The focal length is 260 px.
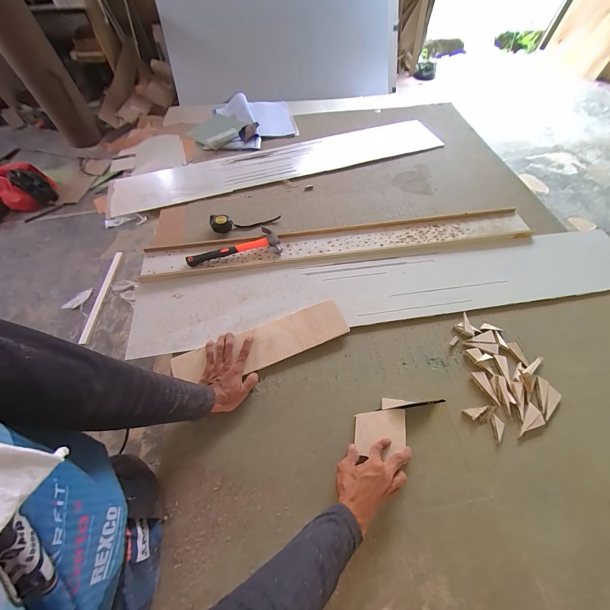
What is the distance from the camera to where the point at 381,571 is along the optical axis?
0.43m

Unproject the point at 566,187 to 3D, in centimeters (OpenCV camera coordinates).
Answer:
(189.4, -85.5, 186.9)

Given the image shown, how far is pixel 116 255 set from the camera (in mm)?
1693

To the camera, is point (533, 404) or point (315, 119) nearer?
point (533, 404)

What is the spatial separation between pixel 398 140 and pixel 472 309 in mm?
710

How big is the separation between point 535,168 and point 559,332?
2.12 metres

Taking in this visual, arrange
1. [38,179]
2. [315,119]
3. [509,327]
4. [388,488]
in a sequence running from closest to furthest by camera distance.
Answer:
[388,488] → [509,327] → [315,119] → [38,179]

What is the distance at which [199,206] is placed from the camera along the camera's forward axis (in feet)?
2.86

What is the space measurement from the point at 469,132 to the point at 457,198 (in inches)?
15.65

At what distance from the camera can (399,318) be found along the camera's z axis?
65.9 cm

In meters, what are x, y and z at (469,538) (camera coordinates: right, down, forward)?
(0.284, 0.403, 0.445)

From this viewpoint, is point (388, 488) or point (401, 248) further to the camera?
point (401, 248)

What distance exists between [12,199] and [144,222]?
884mm

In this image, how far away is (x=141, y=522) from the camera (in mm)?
388

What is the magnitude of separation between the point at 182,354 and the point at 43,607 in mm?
413

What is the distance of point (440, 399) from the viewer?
0.56 meters

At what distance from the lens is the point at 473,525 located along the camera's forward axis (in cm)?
45.4

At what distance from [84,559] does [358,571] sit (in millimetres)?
398

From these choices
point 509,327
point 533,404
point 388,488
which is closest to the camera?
point 388,488

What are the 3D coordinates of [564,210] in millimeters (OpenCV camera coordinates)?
(1808, -659, 1800)

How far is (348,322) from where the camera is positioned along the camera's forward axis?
0.65m

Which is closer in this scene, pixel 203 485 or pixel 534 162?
pixel 203 485

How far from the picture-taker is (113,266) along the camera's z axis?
1.69m
